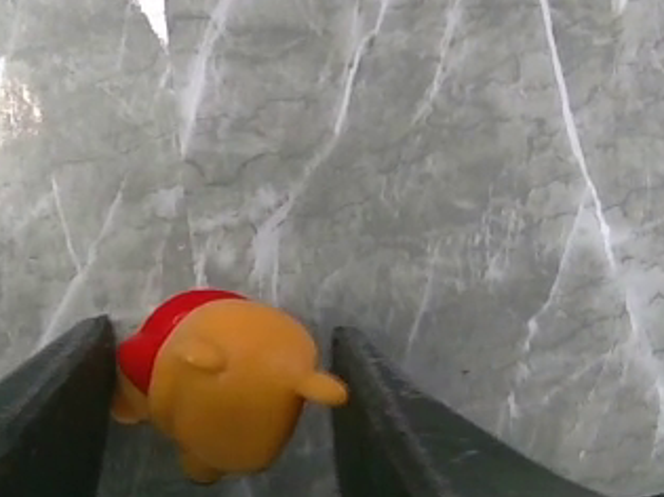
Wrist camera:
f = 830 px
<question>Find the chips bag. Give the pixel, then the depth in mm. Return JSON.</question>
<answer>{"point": null, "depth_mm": null}</answer>
<question>So how far is the spot at (578,20) from the spot at (555,32) (mm)? Return JSON.</question>
<answer>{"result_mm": 6}</answer>
<question>Check whether the camera can see an orange toy. Return JSON.</question>
<answer>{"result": true}</answer>
